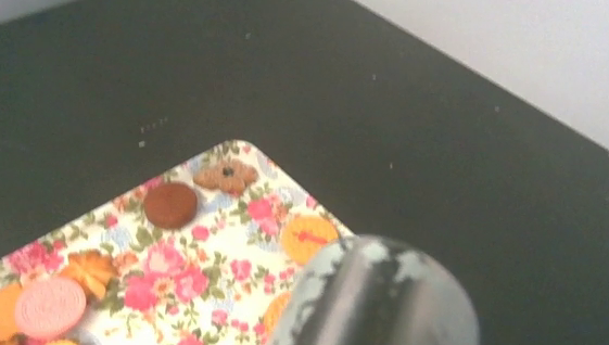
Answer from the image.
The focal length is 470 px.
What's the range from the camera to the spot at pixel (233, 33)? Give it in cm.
61.8 centimetres.
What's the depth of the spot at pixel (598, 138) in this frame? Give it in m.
0.569 metres.
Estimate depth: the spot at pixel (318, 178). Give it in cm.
46.1 centimetres.
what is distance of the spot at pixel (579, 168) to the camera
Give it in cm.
51.4 centimetres.
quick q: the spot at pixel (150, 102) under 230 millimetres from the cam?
Nope.
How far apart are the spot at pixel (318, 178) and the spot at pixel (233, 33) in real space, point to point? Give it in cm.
26.6 centimetres.
